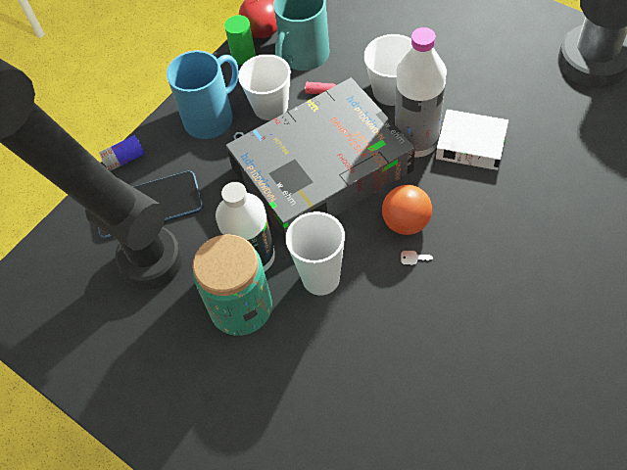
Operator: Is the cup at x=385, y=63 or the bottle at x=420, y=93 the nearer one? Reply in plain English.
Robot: The nearer one is the bottle.
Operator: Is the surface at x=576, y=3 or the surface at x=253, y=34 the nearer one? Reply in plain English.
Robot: The nearer one is the surface at x=253, y=34.
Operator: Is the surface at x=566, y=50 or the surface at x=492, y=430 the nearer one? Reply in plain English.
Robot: The nearer one is the surface at x=492, y=430.
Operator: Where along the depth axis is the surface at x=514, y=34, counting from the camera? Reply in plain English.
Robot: I'd say 1262 millimetres.
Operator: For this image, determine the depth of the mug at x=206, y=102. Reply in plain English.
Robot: 1129 millimetres or so.
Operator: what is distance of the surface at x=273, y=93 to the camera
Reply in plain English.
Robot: The surface at x=273, y=93 sits about 1142 millimetres away.
